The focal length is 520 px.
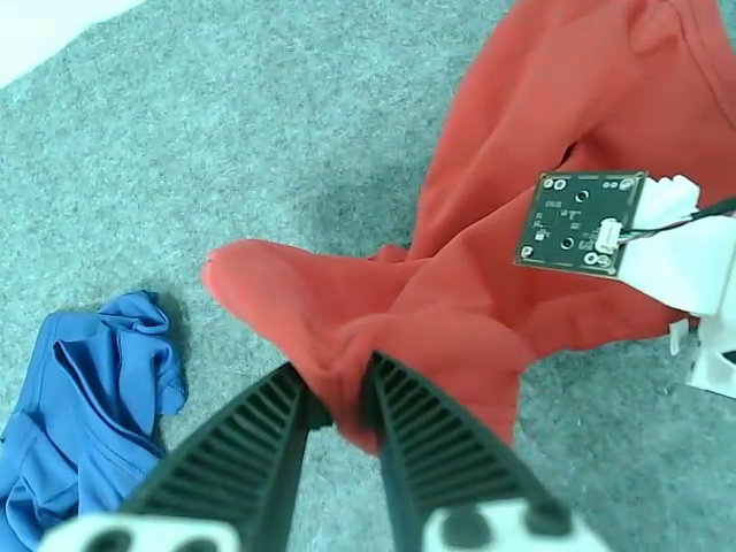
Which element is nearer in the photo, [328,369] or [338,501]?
[328,369]

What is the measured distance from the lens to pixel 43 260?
0.388m

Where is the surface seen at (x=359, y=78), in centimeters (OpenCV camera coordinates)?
(0.0, -12.4, 33.7)

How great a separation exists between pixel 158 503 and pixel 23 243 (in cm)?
38.2

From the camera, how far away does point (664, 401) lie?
271 mm

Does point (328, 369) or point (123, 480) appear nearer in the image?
point (328, 369)

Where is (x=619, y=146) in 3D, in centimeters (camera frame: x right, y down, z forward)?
(12.2, -5.9, 24.7)

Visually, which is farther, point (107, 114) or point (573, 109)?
point (107, 114)

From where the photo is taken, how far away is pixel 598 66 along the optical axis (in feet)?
0.796

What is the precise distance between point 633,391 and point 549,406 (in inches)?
1.69

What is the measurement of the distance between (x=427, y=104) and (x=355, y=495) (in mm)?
238

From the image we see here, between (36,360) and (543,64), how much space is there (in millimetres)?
369

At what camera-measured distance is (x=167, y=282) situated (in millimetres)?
371

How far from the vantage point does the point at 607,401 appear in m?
0.274

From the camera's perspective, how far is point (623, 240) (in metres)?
0.167

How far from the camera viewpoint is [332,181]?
13.52 inches

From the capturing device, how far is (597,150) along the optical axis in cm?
24.9

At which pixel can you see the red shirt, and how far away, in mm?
(552, 104), 243 mm
